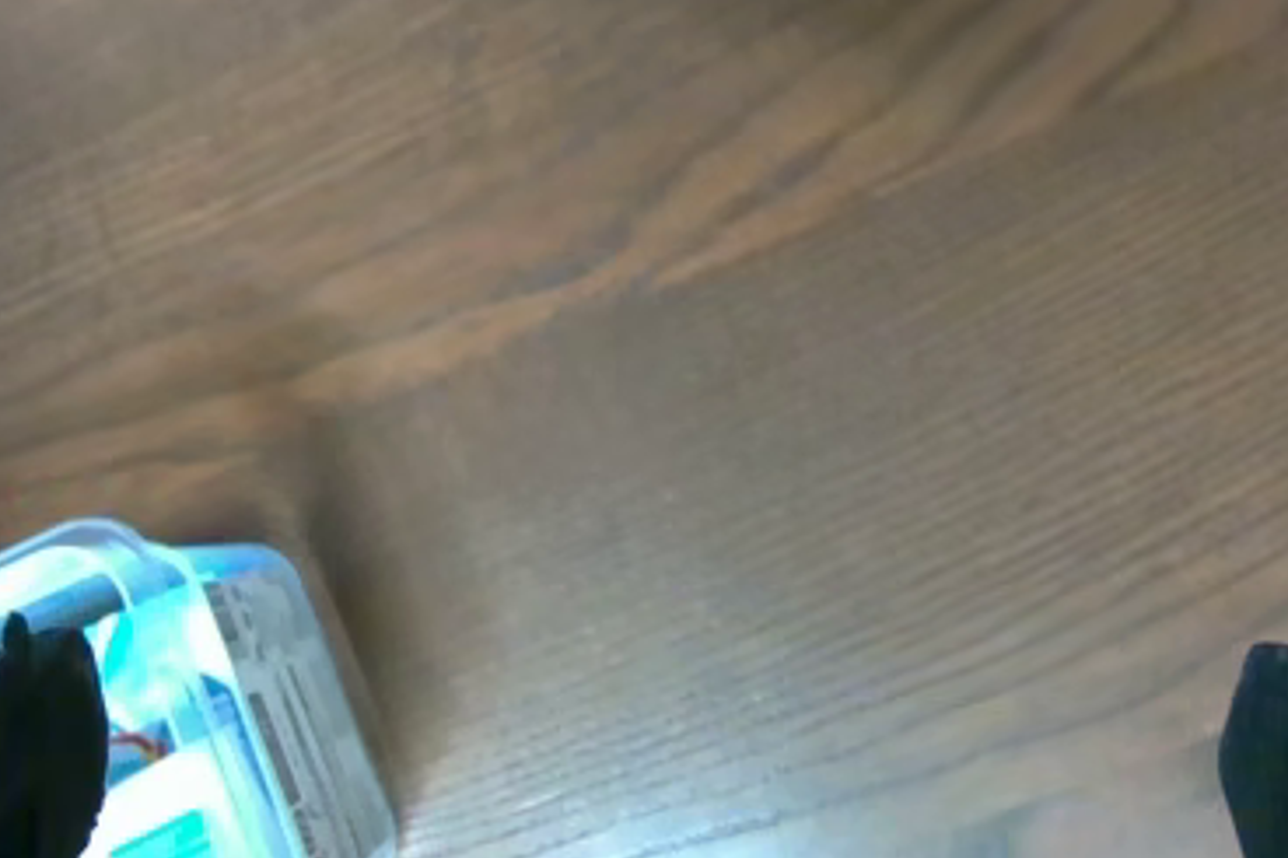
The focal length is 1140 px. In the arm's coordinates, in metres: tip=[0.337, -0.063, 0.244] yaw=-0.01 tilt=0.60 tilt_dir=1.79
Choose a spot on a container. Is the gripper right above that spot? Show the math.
Container: pixel (239, 845)
Spot straight below the gripper: (799, 561)
Gap right in the picture ≈ -0.142 m
Gap up in the picture ≈ -0.070 m
Picture right, in the arm's axes = (cos(yaw), sin(yaw)) = (cos(-0.01), sin(-0.01)) = (1.000, -0.010)
Picture up, in the arm's axes = (-sin(yaw), cos(yaw)) = (0.010, 1.000)
Move = gap right · picture right + gap up · picture up = -0.142 · (1.000, -0.010) + (-0.070) · (0.010, 1.000) = (-0.143, -0.069) m
Target = tip + move = (0.337, -0.063) + (-0.143, -0.069) = (0.194, -0.132) m
Length of the move = √((-0.143)² + (-0.069)²) = 0.159 m
Lined up (within 0.02 m)? 0.159 ≥ 0.02, so no
